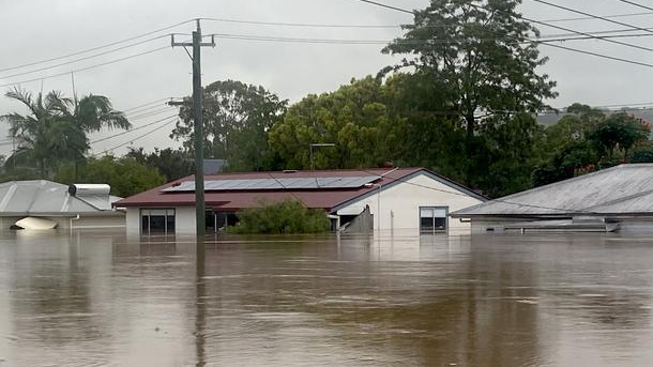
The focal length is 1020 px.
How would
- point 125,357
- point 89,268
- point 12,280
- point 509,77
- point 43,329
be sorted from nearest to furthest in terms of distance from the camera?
1. point 125,357
2. point 43,329
3. point 12,280
4. point 89,268
5. point 509,77

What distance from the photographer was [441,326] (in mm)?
11933

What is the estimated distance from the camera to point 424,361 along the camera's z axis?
949 cm

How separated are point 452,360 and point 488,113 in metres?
58.7

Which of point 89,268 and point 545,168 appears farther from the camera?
point 545,168

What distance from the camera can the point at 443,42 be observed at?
219 feet

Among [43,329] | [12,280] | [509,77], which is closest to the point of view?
[43,329]

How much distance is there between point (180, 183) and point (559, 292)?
5567cm

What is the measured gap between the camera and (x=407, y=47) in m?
67.7

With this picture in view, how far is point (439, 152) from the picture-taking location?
69.0 metres

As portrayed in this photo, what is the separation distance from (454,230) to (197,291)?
45.1 metres

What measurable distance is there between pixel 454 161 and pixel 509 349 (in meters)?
58.5

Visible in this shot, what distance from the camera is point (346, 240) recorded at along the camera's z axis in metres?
42.2

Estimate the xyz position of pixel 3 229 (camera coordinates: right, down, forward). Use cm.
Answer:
(-2324, 331, 7348)

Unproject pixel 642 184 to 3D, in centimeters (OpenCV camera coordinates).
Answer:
(1644, 6, 5287)

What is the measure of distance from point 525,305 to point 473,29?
175 feet

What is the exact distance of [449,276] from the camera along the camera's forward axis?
19.7 metres

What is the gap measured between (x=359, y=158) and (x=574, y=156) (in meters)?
16.5

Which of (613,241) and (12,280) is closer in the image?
(12,280)

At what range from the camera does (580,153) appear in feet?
217

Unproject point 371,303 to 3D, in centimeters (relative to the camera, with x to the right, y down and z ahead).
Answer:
(65, 172, 1465)

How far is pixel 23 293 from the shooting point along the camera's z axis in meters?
16.9
